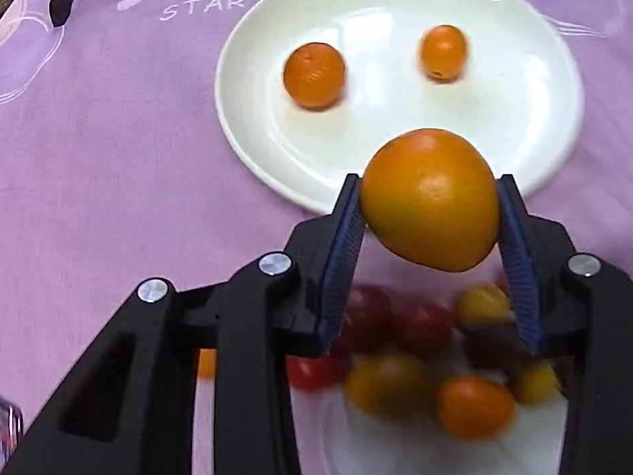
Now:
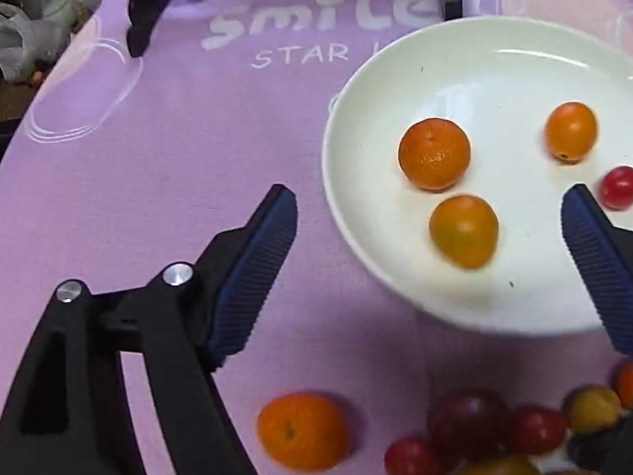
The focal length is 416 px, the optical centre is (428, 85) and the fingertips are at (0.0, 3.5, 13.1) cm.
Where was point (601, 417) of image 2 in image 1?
[487, 311]
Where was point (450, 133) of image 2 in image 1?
[326, 53]
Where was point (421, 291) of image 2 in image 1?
[303, 190]
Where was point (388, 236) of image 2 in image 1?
[277, 150]
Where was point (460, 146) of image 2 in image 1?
[335, 64]
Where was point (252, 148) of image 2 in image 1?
[159, 88]
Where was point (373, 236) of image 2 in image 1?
[264, 151]
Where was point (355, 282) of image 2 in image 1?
[249, 193]
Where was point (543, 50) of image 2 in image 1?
out of view
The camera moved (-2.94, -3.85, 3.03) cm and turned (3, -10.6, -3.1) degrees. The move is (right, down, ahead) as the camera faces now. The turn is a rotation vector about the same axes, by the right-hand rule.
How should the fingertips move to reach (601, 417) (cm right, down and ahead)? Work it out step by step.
In image 1: (487, 311)
Lens distortion: too large to triangulate
Depth by eye: about 14.4 cm
Right of the camera: about 8.7 cm
Down from the camera: about 16.6 cm
Offset = (right, down, depth) - fingertips = (8.7, 16.6, 14.4) - (0.0, 3.5, 13.1) = (8.7, 13.1, 1.3) cm
Is that point where the fingertips would close? no
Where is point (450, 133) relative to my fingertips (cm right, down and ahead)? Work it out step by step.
In image 1: (326, 53)
Lens distortion: small
With the camera's turn undone = (326, 53) rotated by (-3, 10.6, 3.1) degrees = (406, 72)
Disparity in y = 72 - 133 = -61 px
Pixels from centre = 72 - 85 = -13 px
Depth = (focal length * move down - pixels from centre * move ahead) / disparity = (416 * (-3.85) - (-13) * 3.03) / (-61) = (-1601.6 - (-39.39)) / (-61) = -1562.21 / (-61) = 25.6 cm
Right of the camera = (x - centre x) * depth / focal length = (450 - 428) * 25.6 / 416 = 1.4 cm
Down from the camera = (y - centre y) * depth / focal length = (133 - 85) * 25.6 / 416 = 3.0 cm
Offset = (right, down, depth) - fingertips = (1.4, 3.0, 25.6) - (0.0, 3.5, 13.1) = (1.4, -0.5, 12.5) cm
Is that point where the fingertips would close? no
